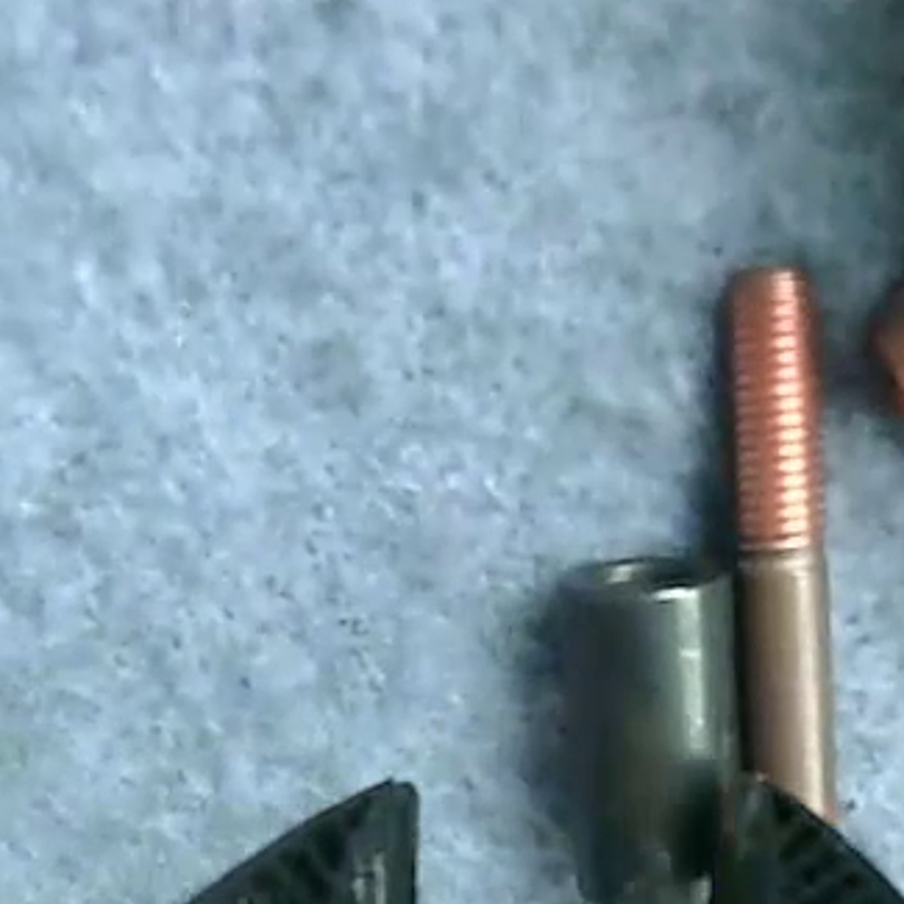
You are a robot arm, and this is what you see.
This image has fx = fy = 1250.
**Would rotating the camera to the left push the bolt at (788, 707) further from the centre of view?**
yes

**Panning which way, left or right, would be sensible if you want the bolt at (788, 707) centred in the shot?**
right

